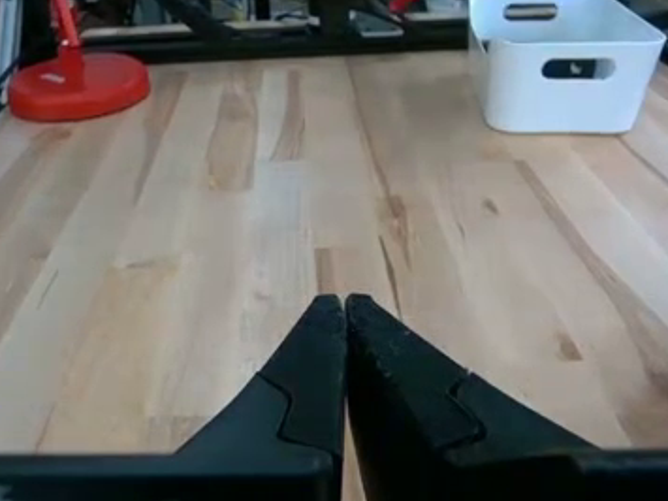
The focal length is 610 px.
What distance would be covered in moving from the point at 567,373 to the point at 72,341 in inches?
10.13

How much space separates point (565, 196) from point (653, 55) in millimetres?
158

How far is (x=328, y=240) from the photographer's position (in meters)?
0.405

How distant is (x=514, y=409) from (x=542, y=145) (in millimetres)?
486

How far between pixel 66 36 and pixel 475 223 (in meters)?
0.448

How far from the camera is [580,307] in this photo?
13.71 inches

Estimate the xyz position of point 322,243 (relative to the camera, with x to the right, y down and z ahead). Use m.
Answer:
(-0.008, -0.005, 0.403)

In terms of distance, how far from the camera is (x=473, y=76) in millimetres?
620

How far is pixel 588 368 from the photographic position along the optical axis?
1.019ft

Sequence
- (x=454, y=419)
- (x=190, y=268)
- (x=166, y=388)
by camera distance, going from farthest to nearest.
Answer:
(x=190, y=268), (x=166, y=388), (x=454, y=419)

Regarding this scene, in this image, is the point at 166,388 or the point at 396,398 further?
the point at 166,388

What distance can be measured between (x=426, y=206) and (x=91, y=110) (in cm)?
35.0

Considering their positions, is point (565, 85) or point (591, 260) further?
point (565, 85)

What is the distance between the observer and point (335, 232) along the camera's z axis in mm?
414

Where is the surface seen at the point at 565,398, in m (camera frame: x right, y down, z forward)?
(0.107, 0.069, 0.295)

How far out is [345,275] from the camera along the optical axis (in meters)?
0.374

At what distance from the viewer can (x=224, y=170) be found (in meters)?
0.488

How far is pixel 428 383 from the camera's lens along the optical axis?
0.242 ft

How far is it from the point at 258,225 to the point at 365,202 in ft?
0.265

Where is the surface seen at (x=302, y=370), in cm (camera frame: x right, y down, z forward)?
(-0.4, 1.5, 7.6)

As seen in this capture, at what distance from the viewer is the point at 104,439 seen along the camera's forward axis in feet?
0.900

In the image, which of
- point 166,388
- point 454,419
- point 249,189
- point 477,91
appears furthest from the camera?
point 477,91

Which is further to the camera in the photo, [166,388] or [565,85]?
[565,85]
